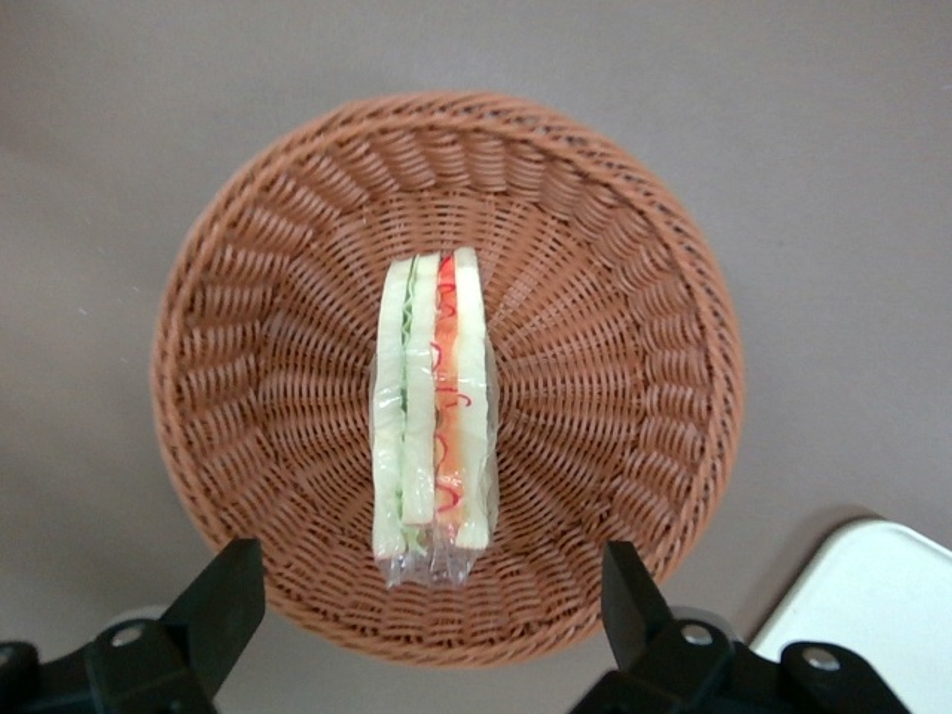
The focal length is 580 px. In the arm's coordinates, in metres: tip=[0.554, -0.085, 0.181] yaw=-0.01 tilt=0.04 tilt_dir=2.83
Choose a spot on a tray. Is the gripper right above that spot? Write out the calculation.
Tray: pixel (878, 595)
Going straight down, the gripper lands at: (455, 465)
Offset right in the image ~ 0.250 m
Offset up in the image ~ -0.120 m
Image right, in the arm's axes = (cos(yaw), sin(yaw)) = (cos(-0.01), sin(-0.01)) = (1.000, -0.010)
Image up, in the arm's axes = (-sin(yaw), cos(yaw)) = (0.010, 1.000)
Move = offset right * image right + offset up * image up = 0.250 * (1.000, -0.010) + (-0.120) * (0.010, 1.000) = (0.249, -0.122) m
Target = tip + move = (0.554, -0.085) + (0.249, -0.122) = (0.803, -0.207) m
Length of the move = sqrt(0.249**2 + (-0.122)**2) = 0.277 m
Lined up (within 0.02 m)? 0.277 >= 0.02, so no
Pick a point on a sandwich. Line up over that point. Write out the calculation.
Sandwich: pixel (432, 424)
Going straight down, the gripper lands at: (455, 465)
Offset right in the image ~ -0.010 m
Offset up in the image ~ 0.016 m
Image right, in the arm's axes = (cos(yaw), sin(yaw)) = (cos(-0.01), sin(-0.01)) = (1.000, -0.010)
Image up, in the arm's axes = (-sin(yaw), cos(yaw)) = (0.010, 1.000)
Move = offset right * image right + offset up * image up = -0.010 * (1.000, -0.010) + 0.016 * (0.010, 1.000) = (-0.010, 0.016) m
Target = tip + move = (0.554, -0.085) + (-0.010, 0.016) = (0.544, -0.069) m
Length of the move = sqrt((-0.010)**2 + 0.016**2) = 0.019 m
Lined up to begin with (within 0.02 m)? 0.019 < 0.02, so yes
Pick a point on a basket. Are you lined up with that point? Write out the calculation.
Basket: pixel (298, 298)
Going straight down, the gripper lands at: (455, 465)
Offset right in the image ~ -0.093 m
Offset up in the image ~ 0.065 m
Image right, in the arm's axes = (cos(yaw), sin(yaw)) = (cos(-0.01), sin(-0.01)) = (1.000, -0.010)
Image up, in the arm's axes = (-sin(yaw), cos(yaw)) = (0.010, 1.000)
Move = offset right * image right + offset up * image up = -0.093 * (1.000, -0.010) + 0.065 * (0.010, 1.000) = (-0.092, 0.066) m
Target = tip + move = (0.554, -0.085) + (-0.092, 0.066) = (0.462, -0.019) m
Length of the move = sqrt((-0.092)**2 + 0.066**2) = 0.113 m
Lined up (within 0.02 m)? 0.113 >= 0.02, so no
